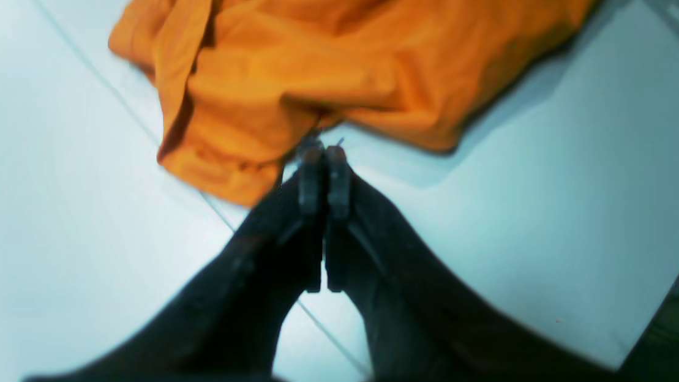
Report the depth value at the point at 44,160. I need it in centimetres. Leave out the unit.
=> 25.4
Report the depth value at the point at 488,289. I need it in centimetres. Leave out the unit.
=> 23.2
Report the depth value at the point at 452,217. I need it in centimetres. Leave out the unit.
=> 24.5
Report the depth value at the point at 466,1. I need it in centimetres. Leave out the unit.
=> 21.9
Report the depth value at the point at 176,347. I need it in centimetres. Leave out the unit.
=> 5.2
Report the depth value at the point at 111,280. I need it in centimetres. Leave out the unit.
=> 23.2
